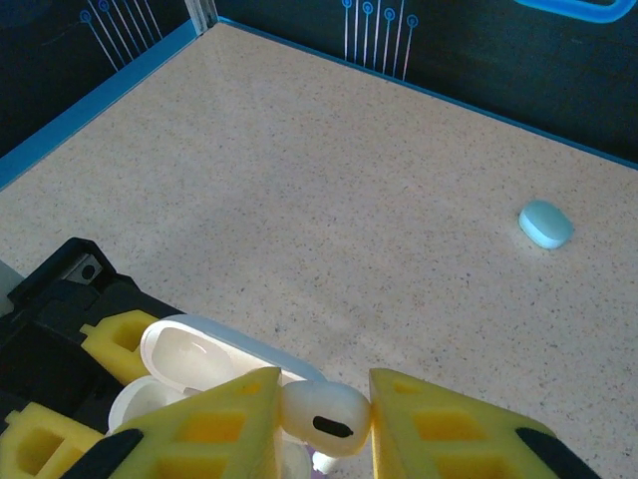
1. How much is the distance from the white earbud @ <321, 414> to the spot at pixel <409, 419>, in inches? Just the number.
1.0
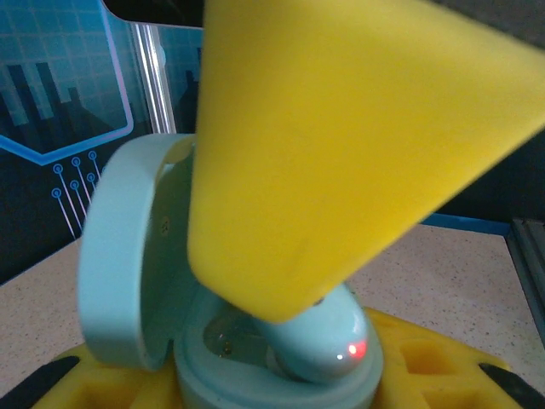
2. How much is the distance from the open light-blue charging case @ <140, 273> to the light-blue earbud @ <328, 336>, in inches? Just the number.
1.0
